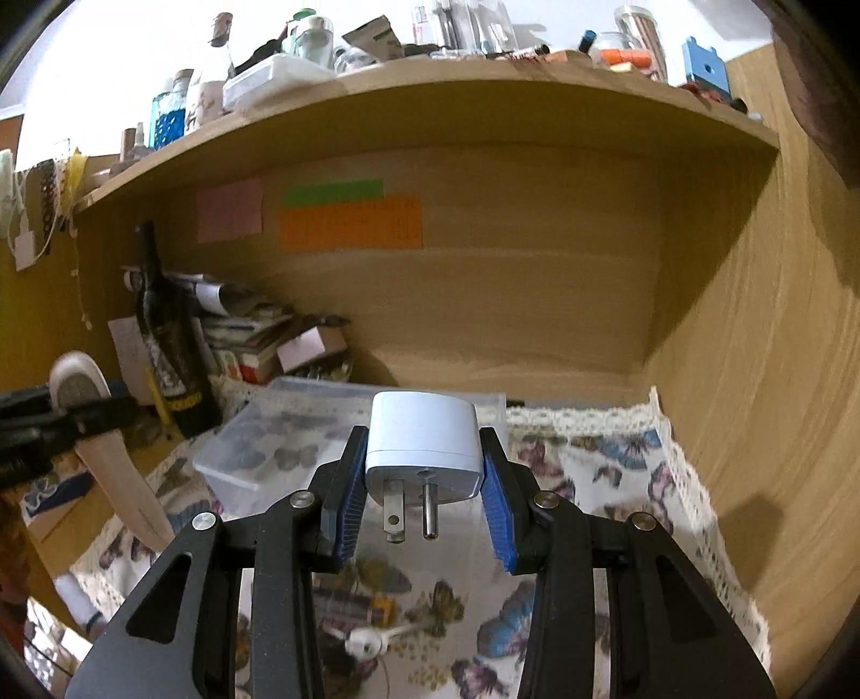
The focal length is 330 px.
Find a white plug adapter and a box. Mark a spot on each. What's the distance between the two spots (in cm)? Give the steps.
White plug adapter: pixel (425, 459), depth ≈ 9.4 cm
Box: pixel (294, 426), depth ≈ 39.5 cm
Offset in the image plane ≈ 17.3 cm
Depth offset = 39.5 - 9.4 = 30.1 cm
Total distance = √(offset in the image plane² + depth offset²) = √(17.3² + 30.1²) = 34.7 cm
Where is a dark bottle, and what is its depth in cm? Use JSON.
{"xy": [162, 304], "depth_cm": 30.8}
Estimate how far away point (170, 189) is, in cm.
32.1
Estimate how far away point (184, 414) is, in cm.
35.2
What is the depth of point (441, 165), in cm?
35.0
